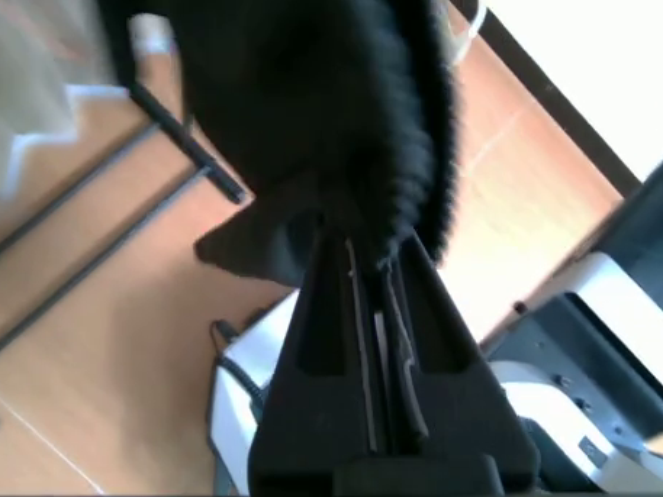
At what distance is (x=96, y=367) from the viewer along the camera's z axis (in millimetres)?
1081

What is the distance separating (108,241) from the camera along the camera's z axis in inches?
44.54

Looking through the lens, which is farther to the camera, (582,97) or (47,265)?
(582,97)

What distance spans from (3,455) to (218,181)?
774 millimetres

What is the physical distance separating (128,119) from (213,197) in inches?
11.41

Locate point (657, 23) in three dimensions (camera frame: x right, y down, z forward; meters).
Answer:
(0.814, -0.561, 1.183)

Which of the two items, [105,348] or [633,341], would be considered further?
[105,348]

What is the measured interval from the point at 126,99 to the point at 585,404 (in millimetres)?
1203

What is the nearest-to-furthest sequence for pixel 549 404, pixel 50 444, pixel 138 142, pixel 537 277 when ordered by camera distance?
pixel 549 404, pixel 50 444, pixel 138 142, pixel 537 277

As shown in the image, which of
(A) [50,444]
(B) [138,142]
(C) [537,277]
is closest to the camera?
(A) [50,444]

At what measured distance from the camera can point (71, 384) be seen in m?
1.063

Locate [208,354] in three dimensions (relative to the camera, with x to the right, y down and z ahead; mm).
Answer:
(-300, 257, 1152)

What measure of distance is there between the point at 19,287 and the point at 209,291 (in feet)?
1.384

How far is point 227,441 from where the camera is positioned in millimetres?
900

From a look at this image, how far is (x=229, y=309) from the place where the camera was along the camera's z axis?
3.881 ft

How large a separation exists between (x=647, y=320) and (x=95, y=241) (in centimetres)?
110.8

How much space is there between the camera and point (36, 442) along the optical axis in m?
1.024

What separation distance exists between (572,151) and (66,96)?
4.866 ft

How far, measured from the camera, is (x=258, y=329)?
949mm

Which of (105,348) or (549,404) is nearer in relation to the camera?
(549,404)

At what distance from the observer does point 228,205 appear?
4.018ft

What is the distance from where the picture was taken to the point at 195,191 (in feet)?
3.966

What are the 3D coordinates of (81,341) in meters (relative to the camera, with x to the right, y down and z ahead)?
(-0.574, 0.214, 1.083)
